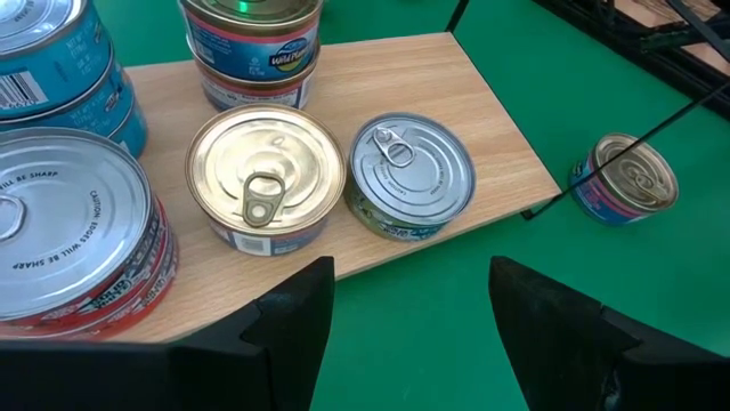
Query: What's the camera depth reading for pixel 138,43?
Result: 325 mm
Query: Pixel 15,113 is less than 100 mm from camera, true? (Y/N)
Result: N
Query: Find which of pixel 32,109 and pixel 185,283 lies farther from the camera.
Result: Pixel 185,283
Query: please estimate depth for pixel 470,316
Result: 290 mm
